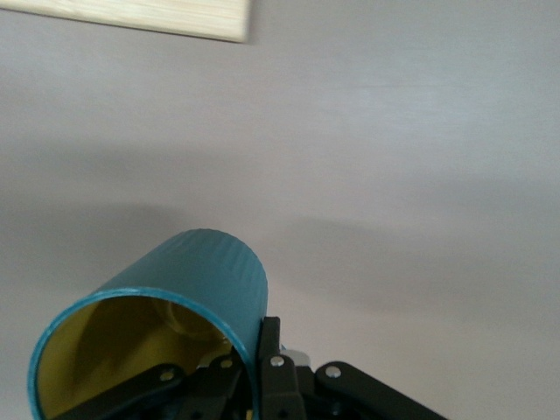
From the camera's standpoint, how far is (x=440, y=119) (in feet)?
0.993

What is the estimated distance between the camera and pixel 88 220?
31.6cm

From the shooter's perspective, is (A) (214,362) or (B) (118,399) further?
(A) (214,362)

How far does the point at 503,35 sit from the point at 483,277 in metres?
0.225

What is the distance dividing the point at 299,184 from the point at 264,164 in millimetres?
37

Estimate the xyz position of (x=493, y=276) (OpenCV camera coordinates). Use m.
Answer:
(0.214, 0.067, 0.341)

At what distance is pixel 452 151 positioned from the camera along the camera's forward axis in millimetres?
310

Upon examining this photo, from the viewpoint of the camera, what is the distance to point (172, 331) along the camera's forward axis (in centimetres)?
20.9

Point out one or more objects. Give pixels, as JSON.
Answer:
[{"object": "cup", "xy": [176, 306]}]

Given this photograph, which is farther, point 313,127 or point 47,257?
point 47,257

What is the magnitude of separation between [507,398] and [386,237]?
0.245 m

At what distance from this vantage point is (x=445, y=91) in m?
0.297

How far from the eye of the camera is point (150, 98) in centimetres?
29.3

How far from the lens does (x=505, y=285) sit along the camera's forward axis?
1.127ft

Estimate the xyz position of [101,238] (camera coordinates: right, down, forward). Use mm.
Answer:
(-172, 26, 321)

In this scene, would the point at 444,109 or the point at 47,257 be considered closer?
the point at 444,109

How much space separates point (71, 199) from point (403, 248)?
0.319 metres

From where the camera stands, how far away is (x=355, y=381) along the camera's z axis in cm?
10.4
